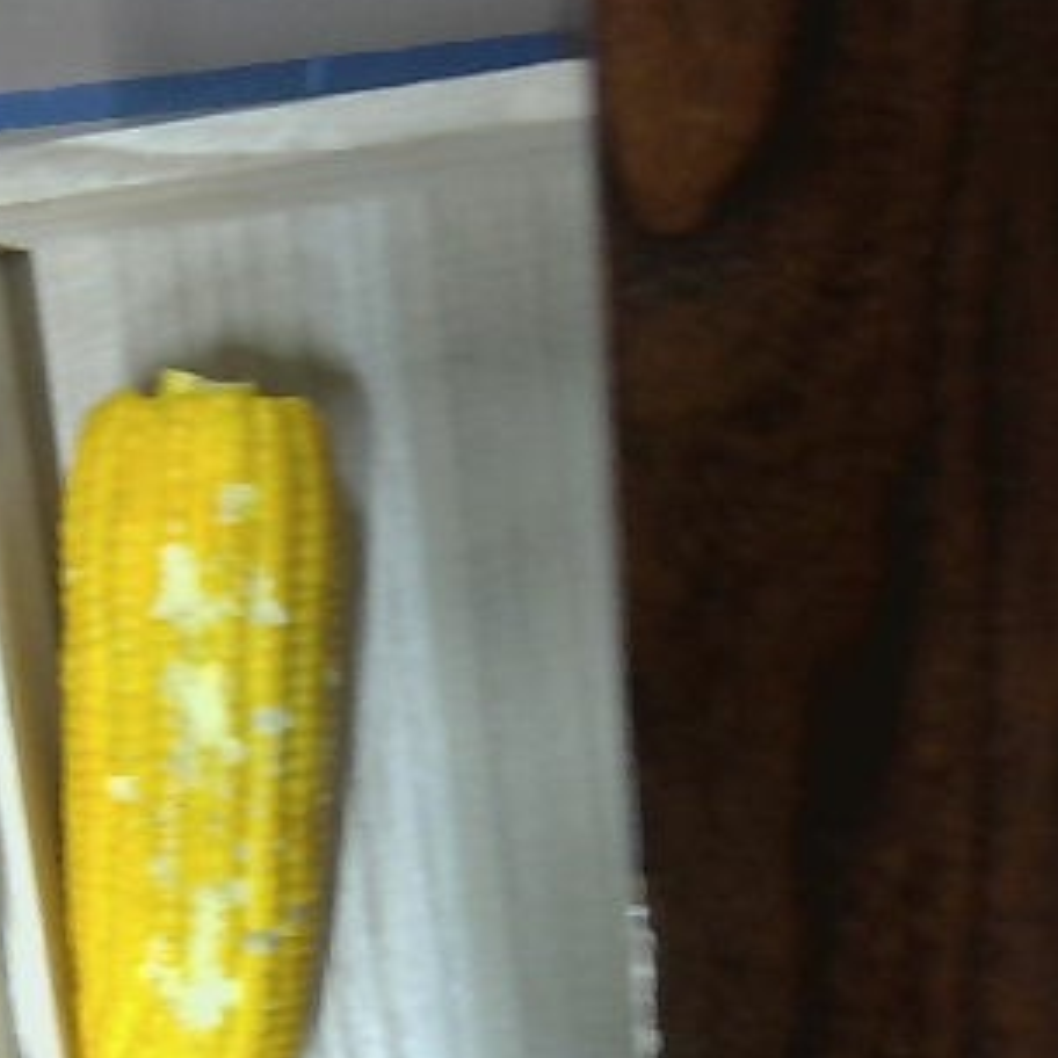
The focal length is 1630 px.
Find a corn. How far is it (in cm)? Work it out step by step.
Position in the image: (200, 562)
Edge pixels: (67, 838), (328, 838)
Span in the image = 328 - 67 = 261 px
True span ≈ 5.2 cm
Depth = focal length * true span / span in the image = 1630 * 5.2 / 261 = 32.5 cm
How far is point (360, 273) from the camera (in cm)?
34.6
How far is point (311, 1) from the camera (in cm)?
43.4
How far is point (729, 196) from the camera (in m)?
0.231
